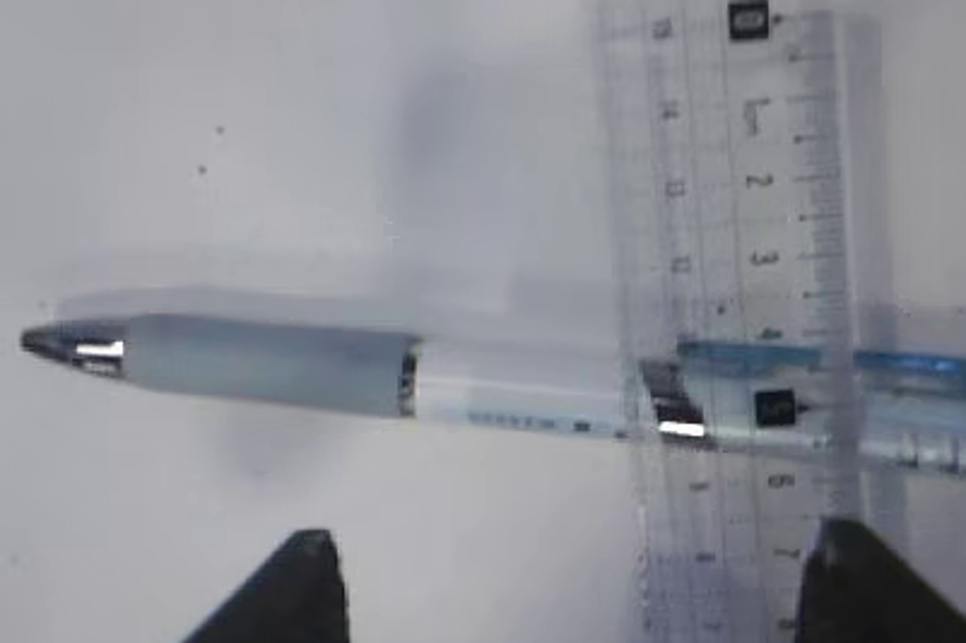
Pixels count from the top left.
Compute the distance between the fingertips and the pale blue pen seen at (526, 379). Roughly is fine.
The gap from the gripper tips to the pale blue pen seen at (526, 379) is around 43 millimetres.
